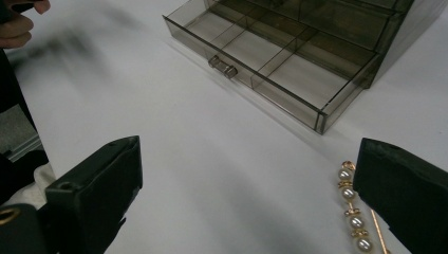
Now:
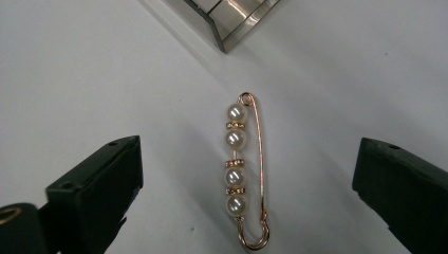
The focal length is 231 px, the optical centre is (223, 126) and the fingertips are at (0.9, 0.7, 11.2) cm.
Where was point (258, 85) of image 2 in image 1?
[352, 156]
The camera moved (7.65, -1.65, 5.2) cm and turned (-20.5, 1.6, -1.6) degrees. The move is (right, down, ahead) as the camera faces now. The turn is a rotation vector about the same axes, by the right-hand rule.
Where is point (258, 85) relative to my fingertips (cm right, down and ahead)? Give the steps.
In image 1: (352, 156)
Lens distortion: small
Corrected for the turn = (352, 156) rotated by (20.5, -1.6, 1.6) degrees = (346, 76)
Disparity in x = 346 - 258 = 88 px
Pixels from centre = 346 - 223 = 123 px
Depth = (focal length * move right - pixels from centre * move ahead) / disparity = (231 * 7.65 - 123 * 5.2) / 88 = (1767.15 - 639.6) / 88 = 1127.55 / 88 = 12.8 cm
Right of the camera = (x - centre x) * depth / focal length = (258 - 223) * 12.8 / 231 = 1.9 cm
Down from the camera = (y - centre y) * depth / focal length = (85 - 126) * 12.8 / 231 = -2.3 cm
Offset = (right, down, depth) - fingertips = (1.9, -2.3, 12.8) - (0.9, 0.7, 11.2) = (1.0, -3.0, 1.6) cm
Between the fingers? no
